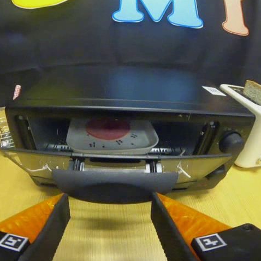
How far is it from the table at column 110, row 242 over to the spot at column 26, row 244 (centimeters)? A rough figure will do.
about 18 cm

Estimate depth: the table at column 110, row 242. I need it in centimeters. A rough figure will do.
about 20 cm

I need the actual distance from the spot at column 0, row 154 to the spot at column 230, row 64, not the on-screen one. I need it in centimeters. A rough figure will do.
about 93 cm

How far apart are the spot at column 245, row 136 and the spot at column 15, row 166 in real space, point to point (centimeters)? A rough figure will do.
about 40 cm

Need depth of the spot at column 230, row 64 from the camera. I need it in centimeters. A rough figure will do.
about 68 cm

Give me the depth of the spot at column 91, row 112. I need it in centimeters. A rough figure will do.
about 18 cm

